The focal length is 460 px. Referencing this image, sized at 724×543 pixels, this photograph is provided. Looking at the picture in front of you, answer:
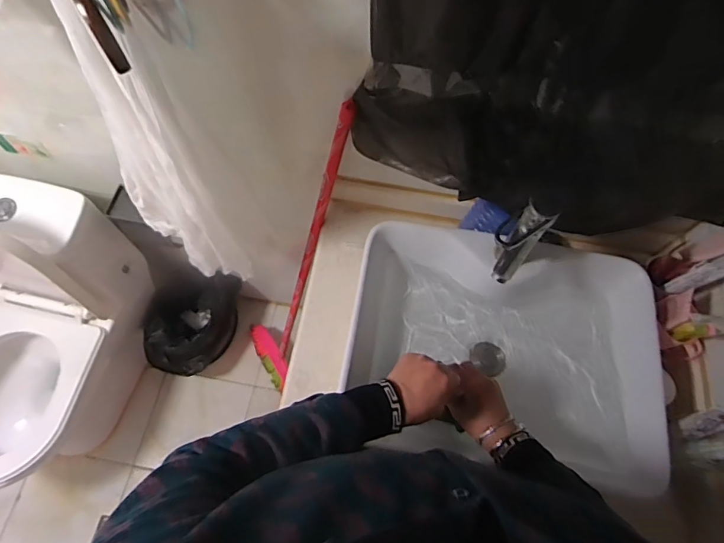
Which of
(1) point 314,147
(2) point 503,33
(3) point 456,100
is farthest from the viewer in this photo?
(1) point 314,147

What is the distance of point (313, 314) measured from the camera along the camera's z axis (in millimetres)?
773

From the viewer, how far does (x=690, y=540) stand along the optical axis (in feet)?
1.888

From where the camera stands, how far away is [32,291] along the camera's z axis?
103.4 centimetres

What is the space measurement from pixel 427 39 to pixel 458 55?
0.130ft

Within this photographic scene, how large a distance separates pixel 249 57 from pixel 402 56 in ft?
1.166

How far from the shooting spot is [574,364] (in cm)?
70.6

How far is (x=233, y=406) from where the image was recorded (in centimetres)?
126.0

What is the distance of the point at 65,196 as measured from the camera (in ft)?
3.048

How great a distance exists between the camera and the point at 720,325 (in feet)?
1.973

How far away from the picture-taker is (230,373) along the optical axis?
1296 millimetres

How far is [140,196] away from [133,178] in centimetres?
3.9

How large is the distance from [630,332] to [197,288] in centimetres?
106.9

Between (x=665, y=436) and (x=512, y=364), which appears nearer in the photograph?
(x=665, y=436)

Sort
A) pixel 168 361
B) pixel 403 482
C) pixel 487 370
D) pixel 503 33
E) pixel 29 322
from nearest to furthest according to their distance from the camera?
pixel 403 482, pixel 503 33, pixel 487 370, pixel 29 322, pixel 168 361

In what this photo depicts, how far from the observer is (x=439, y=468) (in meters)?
0.320

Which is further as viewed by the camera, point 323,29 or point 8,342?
point 8,342

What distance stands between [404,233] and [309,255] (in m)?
0.238

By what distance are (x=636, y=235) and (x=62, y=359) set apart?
119.0cm

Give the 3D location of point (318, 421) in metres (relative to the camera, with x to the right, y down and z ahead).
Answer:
(-0.044, 0.151, 0.459)

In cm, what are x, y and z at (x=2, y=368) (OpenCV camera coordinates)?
(-81.8, 22.1, 103.7)

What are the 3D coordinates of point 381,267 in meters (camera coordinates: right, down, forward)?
(0.030, -0.007, 0.723)

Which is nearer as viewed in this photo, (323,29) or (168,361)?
(323,29)
